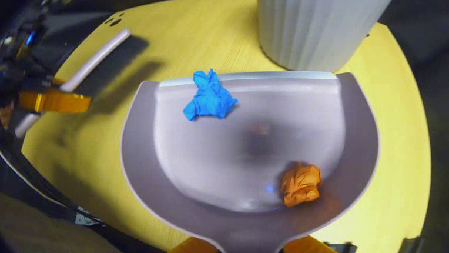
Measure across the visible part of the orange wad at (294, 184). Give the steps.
Physical size ≈ 3.3 cm
Opposite edges: (280, 188), (321, 178)
Apparent size = √((321 − 280)² + (188 − 178)²) = 42 px
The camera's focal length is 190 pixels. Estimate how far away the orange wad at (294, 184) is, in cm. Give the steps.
Distance = focal length × physical size ÷ apparent size = 190 × 3.3 ÷ 42 = 14.9 cm
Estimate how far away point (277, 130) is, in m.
0.164
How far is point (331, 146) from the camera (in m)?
0.156
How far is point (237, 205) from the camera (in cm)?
14.7
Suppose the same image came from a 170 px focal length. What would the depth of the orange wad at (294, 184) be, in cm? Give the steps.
Distance = focal length × physical size ÷ apparent size = 170 × 3.3 ÷ 42 = 13.4 cm
